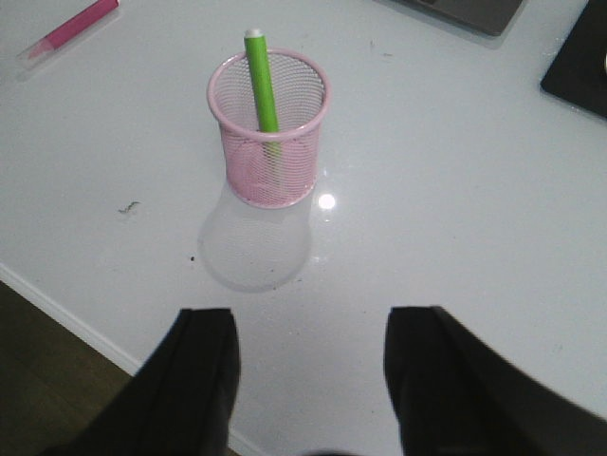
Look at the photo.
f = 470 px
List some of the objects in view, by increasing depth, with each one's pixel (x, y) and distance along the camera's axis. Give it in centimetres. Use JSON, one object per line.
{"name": "green marker", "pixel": [255, 45], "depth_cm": 33.8}
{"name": "pink mesh cup", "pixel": [265, 169], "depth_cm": 35.5}
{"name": "pink marker", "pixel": [29, 57], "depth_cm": 48.7}

